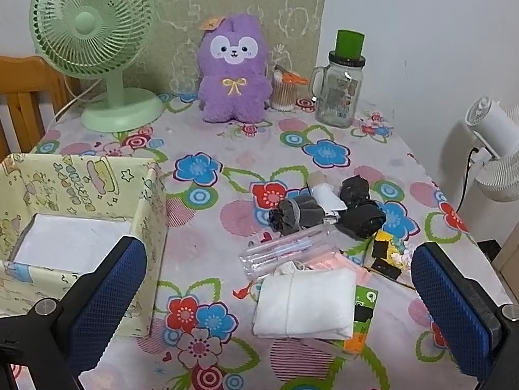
Operator: Which object has the smaller footprint in reality, the white cloth seen at <303, 304> or the purple plush toy?
Robot: white cloth
Operator: The purple plush toy stays where it is. Does the pale yellow fabric storage box seen at <29, 184> need to be moved left or right to reach it?
Robot: right
Operator: Which direction, right or left, gets the green fan over to the white cloth seen at <303, 304>?
Robot: right
Operator: i need to know: does the white cloth seen at <303, 304> go farther from the camera or closer to the camera when it's moved to the green fan?
Robot: farther
Operator: Relative to where the green fan is in the frame, is the pale yellow fabric storage box seen at <29, 184> up or down?
Robot: down
Operator: Looking from the white cloth seen at <303, 304> in the image, is the purple plush toy up or down?
Robot: up
